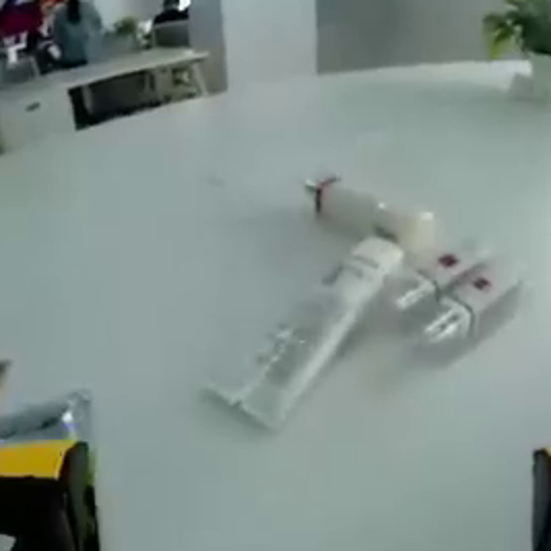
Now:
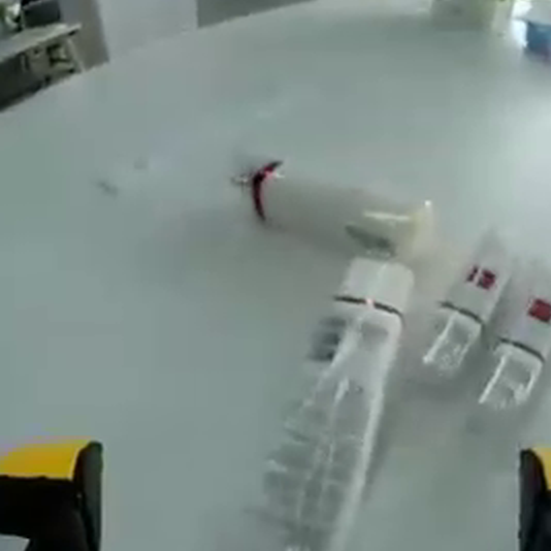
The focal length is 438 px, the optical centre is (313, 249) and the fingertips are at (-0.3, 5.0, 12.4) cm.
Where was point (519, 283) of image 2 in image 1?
[477, 268]
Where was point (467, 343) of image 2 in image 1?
[421, 292]
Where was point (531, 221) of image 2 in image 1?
[516, 244]
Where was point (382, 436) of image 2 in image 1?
[350, 338]
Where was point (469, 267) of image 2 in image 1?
[444, 254]
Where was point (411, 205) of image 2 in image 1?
[415, 211]
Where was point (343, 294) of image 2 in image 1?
[351, 255]
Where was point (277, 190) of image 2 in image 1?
[331, 195]
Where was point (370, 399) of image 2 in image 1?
[346, 308]
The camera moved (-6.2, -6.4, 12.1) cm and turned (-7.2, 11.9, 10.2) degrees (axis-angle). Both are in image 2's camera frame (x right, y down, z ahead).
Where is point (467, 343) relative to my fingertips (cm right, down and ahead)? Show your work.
Same point in image 1: (421, 292)
Lens distortion: small
With the camera's turn undone = (421, 292) rotated by (7.2, -11.9, -10.2) degrees = (329, 225)
Disparity in x = 329 − 467 = -138 px
Pixels from centre = 329 − 313 = 16 px
Depth = (focal length × move right − pixels from centre × move ahead) / disparity = (438 × (-6.2) − 16 × 12.1) / (-138) = (-2715.6 − 193.6) / (-138) = -2909.2 / (-138) = 21.1 cm
Right of the camera ≈ 7.9 cm
Down from the camera ≈ 4.8 cm
Offset = (right, down, depth) − fingertips = (7.9, 4.8, 21.1) − (-0.3, 5.0, 12.4) = (8.2, -0.2, 8.7) cm
If I closed now, would that point be between the fingertips? no
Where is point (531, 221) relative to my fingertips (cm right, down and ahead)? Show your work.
Same point in image 1: (516, 244)
Lens distortion: large, but it has little effect on this depth
With the camera's turn undone = (516, 244) rotated by (7.2, -11.9, -10.2) degrees = (408, 165)
Disparity in x = 408 − 531 = -123 px
Pixels from centre = 408 − 313 = 95 px
Depth = (focal length × move right − pixels from centre × move ahead) / disparity = (438 × (-6.2) − 95 × 12.1) / (-123) = (-2715.6 − 1149.5) / (-123) = -3865.1 / (-123) = 31.4 cm
Right of the camera ≈ 17.1 cm
Down from the camera ≈ -2.2 cm
Offset = (right, down, depth) − fingertips = (17.1, -2.2, 31.4) − (-0.3, 5.0, 12.4) = (17.4, -7.2, 19.0) cm
If I closed now, would that point be between the fingertips? no
